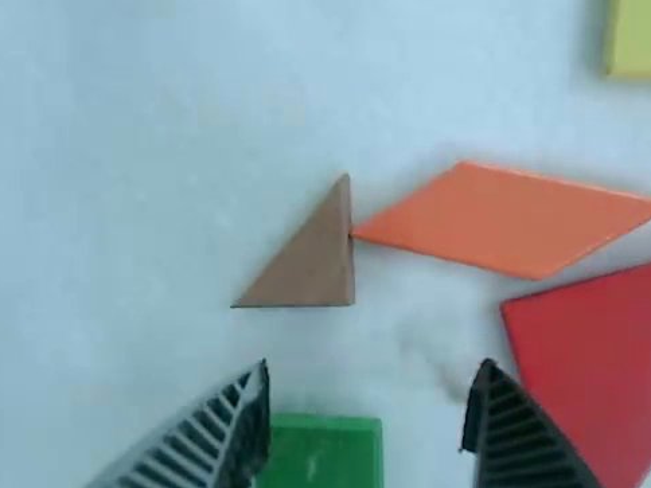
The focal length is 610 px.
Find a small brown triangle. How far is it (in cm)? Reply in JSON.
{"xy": [314, 256], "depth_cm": 16.6}
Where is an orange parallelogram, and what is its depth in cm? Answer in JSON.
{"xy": [509, 217], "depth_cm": 14.9}
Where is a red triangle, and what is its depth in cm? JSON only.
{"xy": [623, 350], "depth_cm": 14.4}
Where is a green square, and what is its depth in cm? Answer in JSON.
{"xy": [322, 481], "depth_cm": 16.6}
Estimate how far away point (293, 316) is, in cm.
17.3
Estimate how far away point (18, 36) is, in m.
0.189
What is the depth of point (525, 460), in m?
0.098
